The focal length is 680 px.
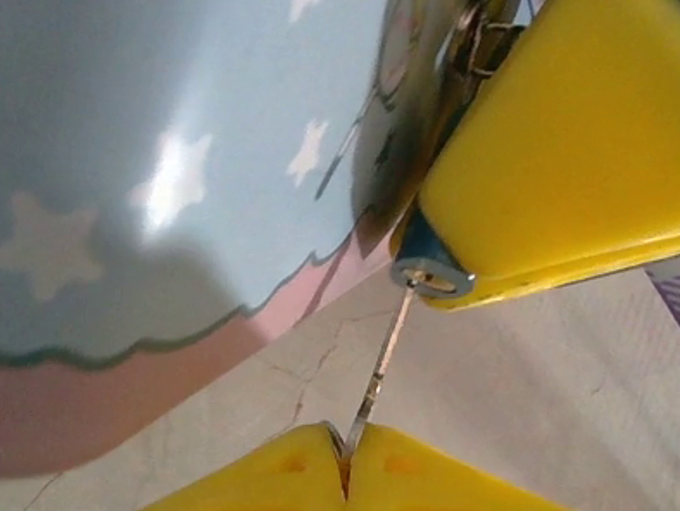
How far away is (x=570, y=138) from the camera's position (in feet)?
0.25

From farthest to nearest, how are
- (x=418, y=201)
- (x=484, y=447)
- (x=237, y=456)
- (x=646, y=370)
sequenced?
(x=646, y=370), (x=484, y=447), (x=237, y=456), (x=418, y=201)

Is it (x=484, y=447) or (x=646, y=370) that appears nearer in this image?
(x=484, y=447)

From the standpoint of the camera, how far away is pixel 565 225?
79 mm

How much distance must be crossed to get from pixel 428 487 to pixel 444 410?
207 millimetres

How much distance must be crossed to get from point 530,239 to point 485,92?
18mm

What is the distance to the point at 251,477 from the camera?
0.08m

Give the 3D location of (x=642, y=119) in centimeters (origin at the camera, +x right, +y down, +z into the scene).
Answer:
(3.3, -1.5, 7.3)

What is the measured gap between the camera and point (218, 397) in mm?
198

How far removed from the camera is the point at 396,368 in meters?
0.27

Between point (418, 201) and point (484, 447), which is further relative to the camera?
point (484, 447)

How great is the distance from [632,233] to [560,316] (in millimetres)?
347

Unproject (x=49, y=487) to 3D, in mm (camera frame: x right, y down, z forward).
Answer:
(-65, 51, 153)

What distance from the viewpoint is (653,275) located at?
2.177ft

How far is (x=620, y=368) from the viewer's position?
44.2 cm

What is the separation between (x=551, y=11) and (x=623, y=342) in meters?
0.44

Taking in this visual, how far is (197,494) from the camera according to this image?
7.5cm

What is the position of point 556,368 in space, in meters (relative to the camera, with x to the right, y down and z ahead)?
(0.118, 0.061, 0.372)

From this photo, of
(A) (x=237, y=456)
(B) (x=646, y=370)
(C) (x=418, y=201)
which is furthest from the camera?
(B) (x=646, y=370)

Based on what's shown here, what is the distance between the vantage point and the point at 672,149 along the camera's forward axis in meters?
0.07

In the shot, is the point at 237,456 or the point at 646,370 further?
the point at 646,370

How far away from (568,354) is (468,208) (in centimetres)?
33.5
